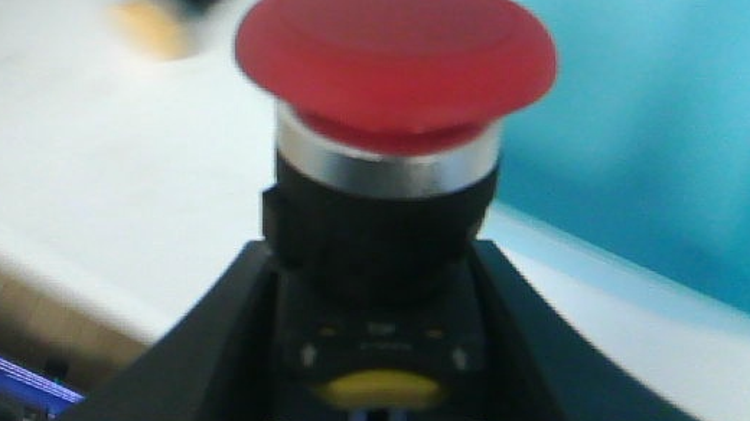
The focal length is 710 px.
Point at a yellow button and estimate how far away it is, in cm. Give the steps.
Position in the image: (367, 388)
Opposite edges: (319, 389), (442, 389)
Size in pixels = 442 - 319 = 123 px
Real size: about 1.5 cm
Depth = focal length * real size / size in pixels = 710 * 1.5 / 123 = 8.7 cm
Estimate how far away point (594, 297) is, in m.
0.356
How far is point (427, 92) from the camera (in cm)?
7.9
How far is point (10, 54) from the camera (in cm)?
34.1
